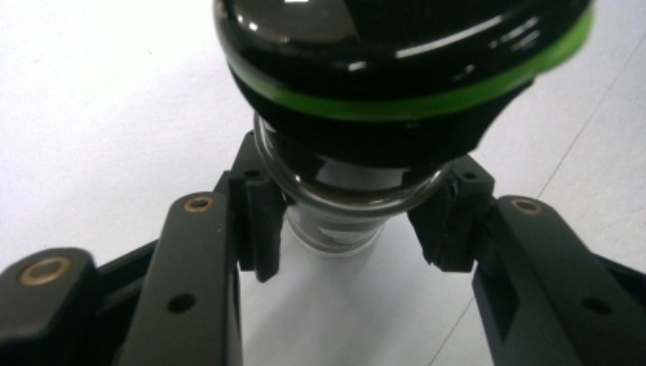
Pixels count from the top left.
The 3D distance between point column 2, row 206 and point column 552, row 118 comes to 0.25 metres.
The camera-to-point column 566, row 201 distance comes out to 0.15 metres.
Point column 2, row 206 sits 0.14 metres from the camera.
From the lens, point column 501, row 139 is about 0.16 metres away.
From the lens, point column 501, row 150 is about 0.16 metres away.
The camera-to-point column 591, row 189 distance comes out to 0.15 metres.
